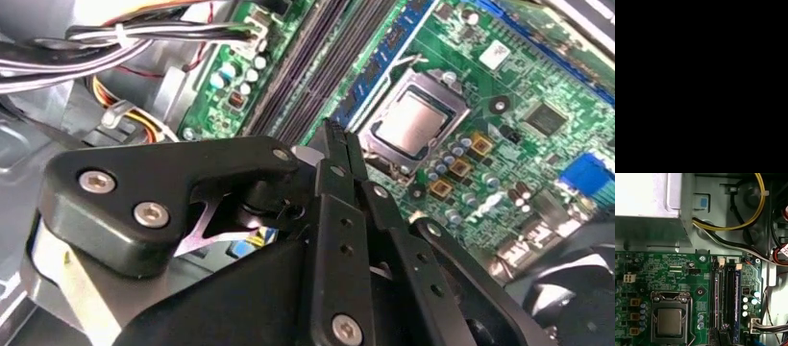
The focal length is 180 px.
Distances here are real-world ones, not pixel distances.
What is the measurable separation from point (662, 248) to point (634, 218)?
142 millimetres

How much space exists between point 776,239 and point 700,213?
0.114 meters

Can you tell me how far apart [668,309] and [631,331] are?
0.182ft

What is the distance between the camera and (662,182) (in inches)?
3.82

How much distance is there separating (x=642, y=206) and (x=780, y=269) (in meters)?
0.213

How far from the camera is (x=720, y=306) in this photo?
0.229 meters

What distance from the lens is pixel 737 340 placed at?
0.715 feet

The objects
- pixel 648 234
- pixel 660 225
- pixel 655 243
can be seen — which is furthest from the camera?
pixel 655 243

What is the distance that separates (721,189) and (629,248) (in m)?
0.148

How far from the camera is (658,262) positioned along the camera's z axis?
237 mm

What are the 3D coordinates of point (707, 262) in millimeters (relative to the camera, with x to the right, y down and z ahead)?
(8, 5, 238)

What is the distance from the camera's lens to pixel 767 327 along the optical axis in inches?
7.78

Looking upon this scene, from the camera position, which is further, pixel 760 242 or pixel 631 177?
pixel 760 242

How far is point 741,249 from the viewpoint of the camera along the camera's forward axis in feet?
0.771

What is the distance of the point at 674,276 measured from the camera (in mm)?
237

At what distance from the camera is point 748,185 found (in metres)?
0.252

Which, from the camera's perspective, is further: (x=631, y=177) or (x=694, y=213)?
(x=694, y=213)

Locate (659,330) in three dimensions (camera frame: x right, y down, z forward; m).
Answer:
(-0.053, 0.090, 0.227)

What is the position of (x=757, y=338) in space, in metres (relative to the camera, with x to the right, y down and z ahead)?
(0.071, 0.101, 0.224)

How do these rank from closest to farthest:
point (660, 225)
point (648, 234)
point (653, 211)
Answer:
point (653, 211), point (660, 225), point (648, 234)

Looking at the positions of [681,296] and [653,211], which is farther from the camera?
[681,296]

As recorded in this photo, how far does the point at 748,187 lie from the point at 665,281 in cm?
17.1

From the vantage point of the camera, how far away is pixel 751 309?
0.229 metres
